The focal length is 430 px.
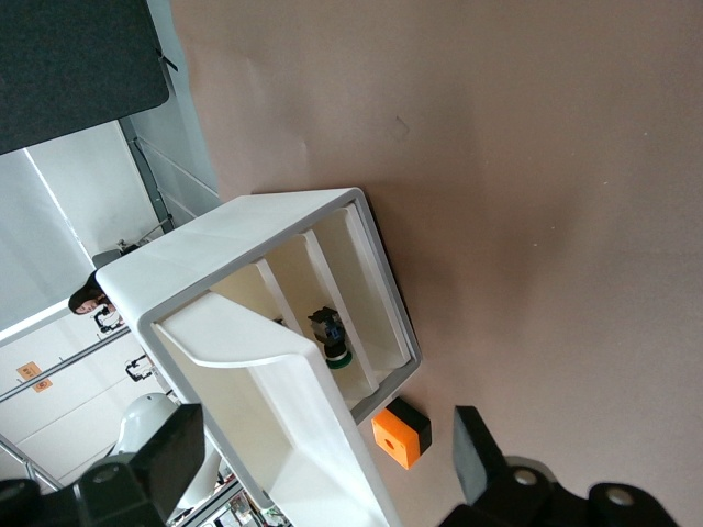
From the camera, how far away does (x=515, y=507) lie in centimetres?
9.4

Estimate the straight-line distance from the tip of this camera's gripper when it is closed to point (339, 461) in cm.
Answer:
23.3

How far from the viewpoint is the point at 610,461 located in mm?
441

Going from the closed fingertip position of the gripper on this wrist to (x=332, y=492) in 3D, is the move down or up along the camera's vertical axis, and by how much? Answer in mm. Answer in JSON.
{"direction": "down", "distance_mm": 179}

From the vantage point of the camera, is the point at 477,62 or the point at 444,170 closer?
the point at 477,62

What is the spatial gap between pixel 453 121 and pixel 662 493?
40.9cm

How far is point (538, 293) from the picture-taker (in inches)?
15.91

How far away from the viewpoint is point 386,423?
28.09 inches

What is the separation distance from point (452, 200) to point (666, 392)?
249 millimetres

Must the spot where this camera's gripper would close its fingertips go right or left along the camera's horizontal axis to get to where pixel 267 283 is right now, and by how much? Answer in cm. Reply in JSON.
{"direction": "left", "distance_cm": 8.5}

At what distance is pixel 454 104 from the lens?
0.37 metres

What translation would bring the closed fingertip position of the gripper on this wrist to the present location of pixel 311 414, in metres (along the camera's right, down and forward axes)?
(-0.027, 0.062, 0.196)

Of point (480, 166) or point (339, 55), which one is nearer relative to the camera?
point (480, 166)

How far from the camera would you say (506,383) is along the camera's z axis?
0.50m

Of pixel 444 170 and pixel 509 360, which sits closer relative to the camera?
pixel 444 170

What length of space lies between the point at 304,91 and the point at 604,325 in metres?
0.41

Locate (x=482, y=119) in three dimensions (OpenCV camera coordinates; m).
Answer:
(0.108, -0.126, 0.358)

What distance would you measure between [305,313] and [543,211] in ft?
1.05

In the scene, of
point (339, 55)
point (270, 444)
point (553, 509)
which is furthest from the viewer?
point (270, 444)

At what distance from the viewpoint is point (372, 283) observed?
57.0 cm

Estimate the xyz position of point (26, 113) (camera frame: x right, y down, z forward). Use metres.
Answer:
(-1.799, -0.848, 2.315)

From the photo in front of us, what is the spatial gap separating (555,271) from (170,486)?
350 millimetres

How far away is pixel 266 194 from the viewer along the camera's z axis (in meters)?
0.68

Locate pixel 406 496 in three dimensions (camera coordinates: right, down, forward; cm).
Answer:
(11.9, 52.5, 97.0)

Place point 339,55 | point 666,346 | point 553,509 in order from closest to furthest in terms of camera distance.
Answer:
point 553,509 → point 666,346 → point 339,55

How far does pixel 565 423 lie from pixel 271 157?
0.53m

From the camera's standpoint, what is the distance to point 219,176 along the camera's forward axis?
858mm
